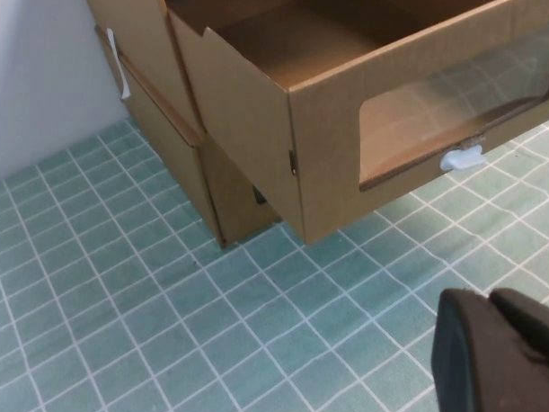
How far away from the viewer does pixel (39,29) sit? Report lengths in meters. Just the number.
0.706

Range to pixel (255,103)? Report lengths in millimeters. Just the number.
338

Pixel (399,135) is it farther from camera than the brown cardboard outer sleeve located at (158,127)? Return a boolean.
False

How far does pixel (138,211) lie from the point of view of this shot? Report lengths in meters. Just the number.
0.656

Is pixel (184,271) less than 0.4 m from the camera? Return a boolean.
False

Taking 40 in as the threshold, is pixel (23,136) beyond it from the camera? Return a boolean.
False

